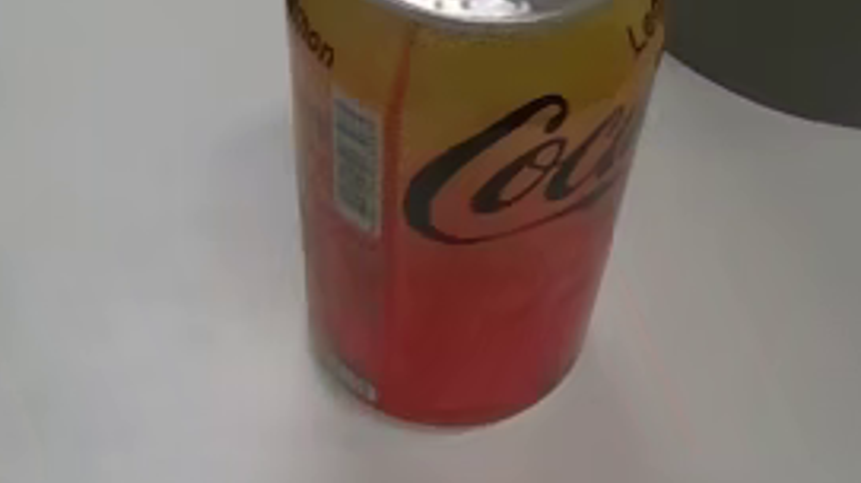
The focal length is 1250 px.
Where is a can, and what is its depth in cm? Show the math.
Position in the image: (471, 157)
Edges: (296, 131), (645, 106)
Size in pixels = sqrt((645 - 296)**2 + (131 - 106)**2) = 350 px
Real size ~ 6.1 cm
Depth = focal length * real size / size in pixels = 1250 * 6.1 / 350 = 21.8 cm
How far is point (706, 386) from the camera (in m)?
0.29
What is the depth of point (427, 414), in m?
0.27
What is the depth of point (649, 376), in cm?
29.1
